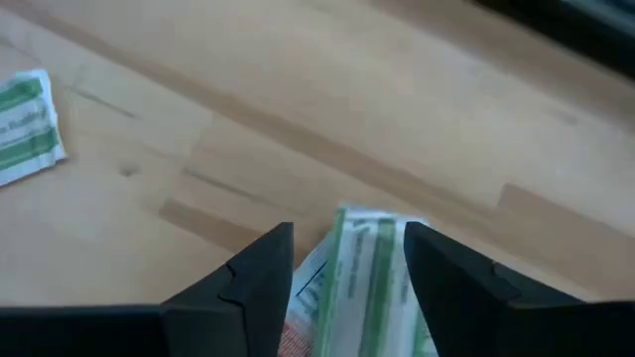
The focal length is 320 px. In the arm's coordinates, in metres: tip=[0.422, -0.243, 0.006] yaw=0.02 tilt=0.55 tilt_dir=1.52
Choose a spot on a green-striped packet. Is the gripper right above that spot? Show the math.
Green-striped packet: pixel (366, 283)
Where the gripper would land: (349, 234)
Gap right in the picture ≈ 0.006 m
Gap up in the picture ≈ -0.018 m
Picture right, in the arm's axes = (cos(yaw), sin(yaw)) = (cos(0.02), sin(0.02)) = (1.000, 0.020)
Picture up, in the arm's axes = (-sin(yaw), cos(yaw)) = (-0.020, 1.000)
Move = gap right × picture right + gap up × picture up = 0.006 × (1.000, 0.020) + (-0.018) × (-0.020, 1.000) = (0.006, -0.018) m
New position = tip + move = (0.422, -0.243) + (0.006, -0.018) = (0.428, -0.261) m
Distance to move = √(0.006² + (-0.018)²) = 0.019 m
Lined up (within 0.02 m)? 0.019 < 0.02, so yes
